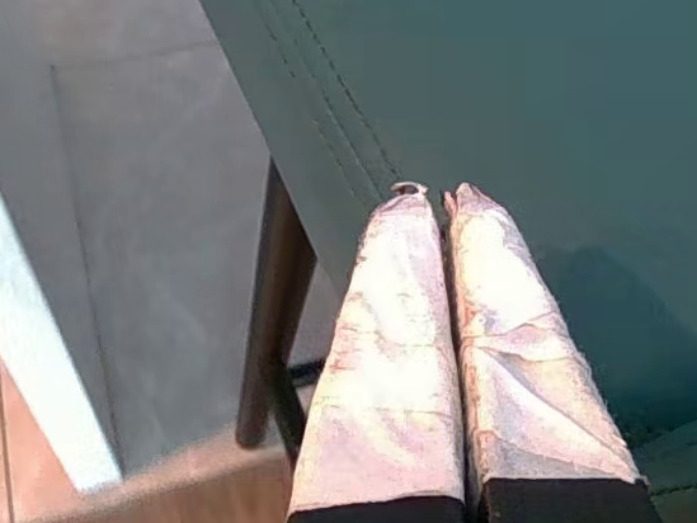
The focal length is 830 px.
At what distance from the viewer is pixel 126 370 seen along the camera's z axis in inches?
32.90

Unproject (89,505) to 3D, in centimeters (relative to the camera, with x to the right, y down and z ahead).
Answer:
(-23.5, 22.1, 75.0)

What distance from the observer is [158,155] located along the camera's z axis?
1022 millimetres

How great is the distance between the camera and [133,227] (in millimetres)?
951

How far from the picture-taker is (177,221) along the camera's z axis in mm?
962

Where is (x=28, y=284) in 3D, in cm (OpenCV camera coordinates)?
(-17.9, 1.3, 46.5)

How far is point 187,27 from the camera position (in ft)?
3.885

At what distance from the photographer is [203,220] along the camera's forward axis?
0.965m

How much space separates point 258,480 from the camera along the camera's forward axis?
30.53 inches

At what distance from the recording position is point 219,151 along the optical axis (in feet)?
3.406

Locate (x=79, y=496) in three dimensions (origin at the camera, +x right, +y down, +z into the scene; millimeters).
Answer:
(-245, 215, 755)

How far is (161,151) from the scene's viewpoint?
102.9cm
